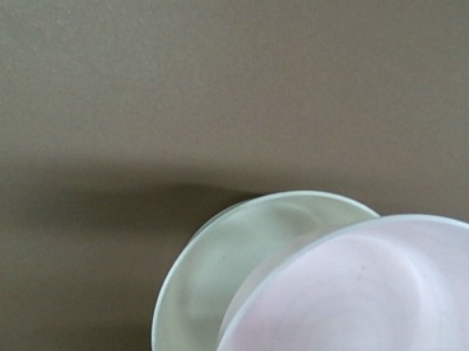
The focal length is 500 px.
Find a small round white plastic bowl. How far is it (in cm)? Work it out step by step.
Pixel: (216, 275)
Edge pixels: (152, 348), (322, 192)
Size in the image = sqrt((322 - 152)**2 + (348 - 192)**2) = 231 px
Real size ~ 10.6 cm
Distance from the camera = focal length * real size / size in the image = 500 * 10.6 / 231 = 22.9 cm
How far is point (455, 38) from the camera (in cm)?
24.3
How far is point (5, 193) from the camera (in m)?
0.212
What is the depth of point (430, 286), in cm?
19.1
